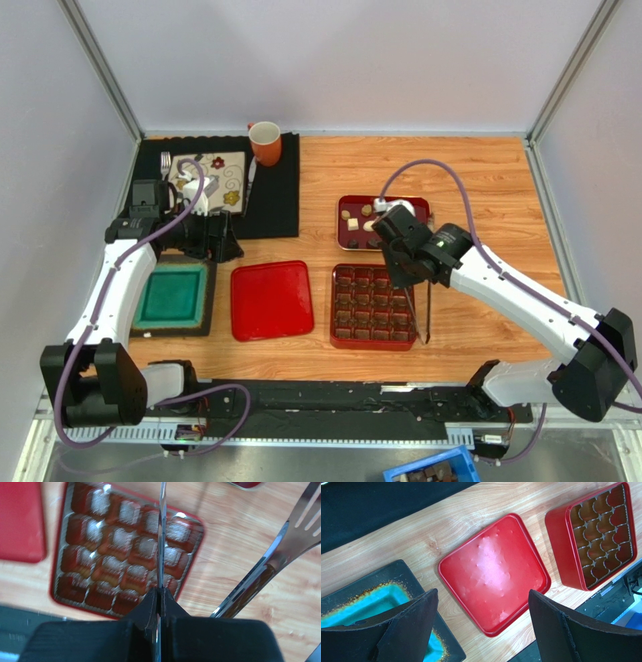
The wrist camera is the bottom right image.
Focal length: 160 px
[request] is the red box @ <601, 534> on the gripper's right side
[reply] yes
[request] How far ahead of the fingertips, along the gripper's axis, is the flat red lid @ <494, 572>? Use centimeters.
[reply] ~12.3cm
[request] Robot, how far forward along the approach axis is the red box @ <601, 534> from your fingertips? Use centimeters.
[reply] ~20.9cm
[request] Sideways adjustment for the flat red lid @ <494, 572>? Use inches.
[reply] 0.8in right
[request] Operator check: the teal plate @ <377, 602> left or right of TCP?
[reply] left
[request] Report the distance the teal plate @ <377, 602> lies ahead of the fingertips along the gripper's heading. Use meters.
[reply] ~0.037m
